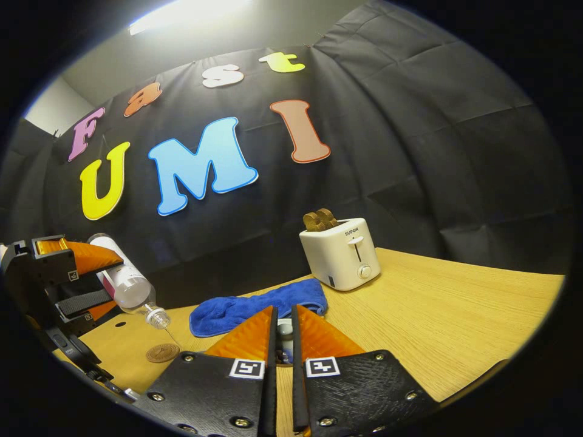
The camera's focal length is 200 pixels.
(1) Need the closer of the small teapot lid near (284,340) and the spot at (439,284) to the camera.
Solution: Pretty sure it's the small teapot lid near (284,340).
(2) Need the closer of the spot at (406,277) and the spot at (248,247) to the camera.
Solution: Pretty sure it's the spot at (406,277).
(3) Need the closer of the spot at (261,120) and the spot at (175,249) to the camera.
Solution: Pretty sure it's the spot at (175,249).
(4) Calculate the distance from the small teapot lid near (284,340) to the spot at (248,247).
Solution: 55.8 cm
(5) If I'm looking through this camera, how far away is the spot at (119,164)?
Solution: Its depth is about 54.1 cm.
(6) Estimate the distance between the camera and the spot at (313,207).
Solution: Estimated at 69.9 cm.
